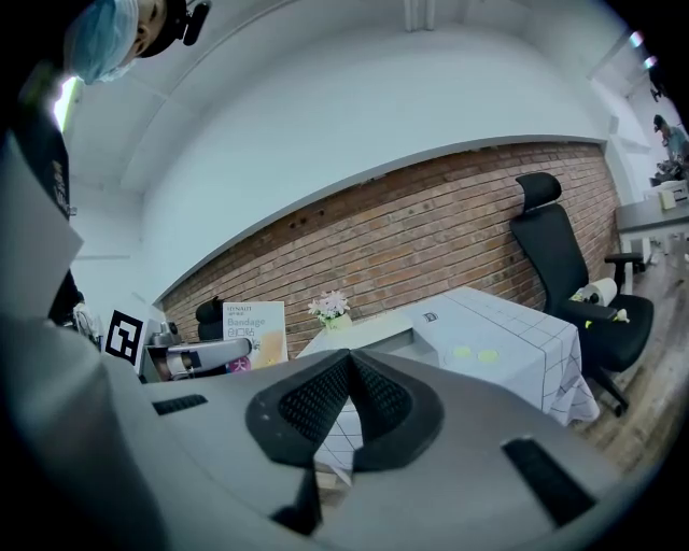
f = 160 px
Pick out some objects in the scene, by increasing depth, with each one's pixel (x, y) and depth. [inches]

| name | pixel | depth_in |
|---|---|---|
| flower pot | [342, 322] | 29.4 |
| black office chair | [209, 314] | 38.3 |

